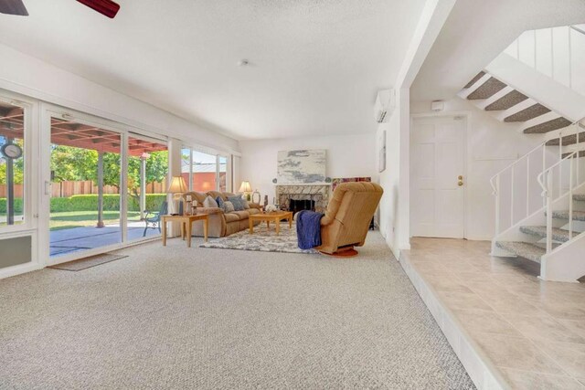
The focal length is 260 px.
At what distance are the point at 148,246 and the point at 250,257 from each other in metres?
2.00

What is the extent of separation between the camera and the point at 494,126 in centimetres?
411

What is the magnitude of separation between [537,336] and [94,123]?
516 centimetres

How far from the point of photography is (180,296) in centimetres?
221

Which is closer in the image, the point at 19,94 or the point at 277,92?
the point at 19,94

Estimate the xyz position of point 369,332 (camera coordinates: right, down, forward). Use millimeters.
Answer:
(487, 871, 1633)

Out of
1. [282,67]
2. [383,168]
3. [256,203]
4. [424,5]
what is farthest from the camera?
[256,203]

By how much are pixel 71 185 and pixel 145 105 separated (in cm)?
180

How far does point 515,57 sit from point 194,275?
4791mm

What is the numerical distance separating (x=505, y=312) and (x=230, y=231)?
4380 mm

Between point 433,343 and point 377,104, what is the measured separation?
3588 mm

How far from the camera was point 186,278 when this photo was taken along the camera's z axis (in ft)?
8.78

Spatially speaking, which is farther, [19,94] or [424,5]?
[19,94]

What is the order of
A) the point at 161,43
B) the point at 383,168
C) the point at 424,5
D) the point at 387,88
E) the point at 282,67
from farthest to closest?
the point at 383,168, the point at 387,88, the point at 282,67, the point at 161,43, the point at 424,5

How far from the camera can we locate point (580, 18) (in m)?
2.26

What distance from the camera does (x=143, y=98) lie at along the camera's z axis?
14.2 feet

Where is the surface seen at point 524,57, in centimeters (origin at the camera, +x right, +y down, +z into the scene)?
(306, -181, 342)

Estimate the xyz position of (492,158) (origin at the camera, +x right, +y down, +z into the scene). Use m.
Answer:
(3.19, -0.58, 4.13)

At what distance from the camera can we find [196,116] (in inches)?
211

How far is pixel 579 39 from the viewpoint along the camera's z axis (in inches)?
119

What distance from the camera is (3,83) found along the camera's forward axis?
107 inches

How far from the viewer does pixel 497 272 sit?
2.43 m

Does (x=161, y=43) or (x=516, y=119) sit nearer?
(x=161, y=43)
